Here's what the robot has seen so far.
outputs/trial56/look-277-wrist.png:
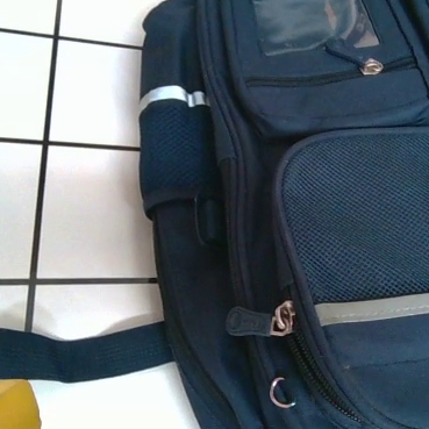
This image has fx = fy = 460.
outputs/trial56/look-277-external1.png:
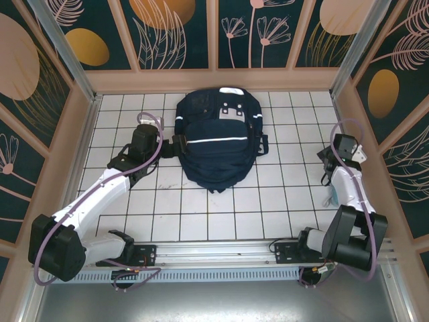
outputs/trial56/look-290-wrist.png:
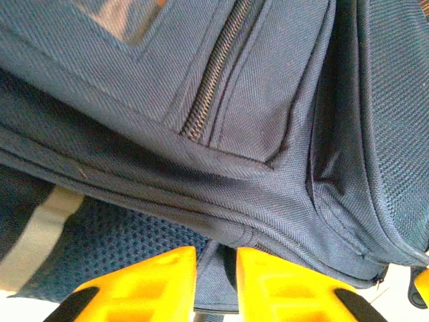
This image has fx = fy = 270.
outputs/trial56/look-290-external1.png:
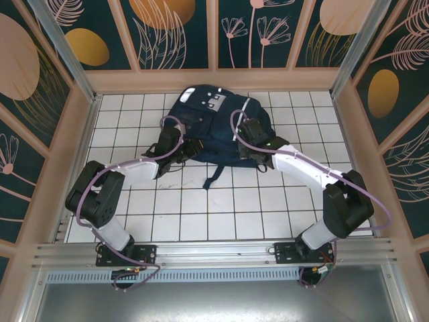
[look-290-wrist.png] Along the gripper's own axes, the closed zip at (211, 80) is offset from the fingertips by 0.2 centimetres to the left, 5.5 centimetres up and 3.5 centimetres forward.
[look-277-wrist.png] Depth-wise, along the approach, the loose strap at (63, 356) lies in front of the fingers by 12.6 centimetres.
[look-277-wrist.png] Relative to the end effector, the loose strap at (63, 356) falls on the left.
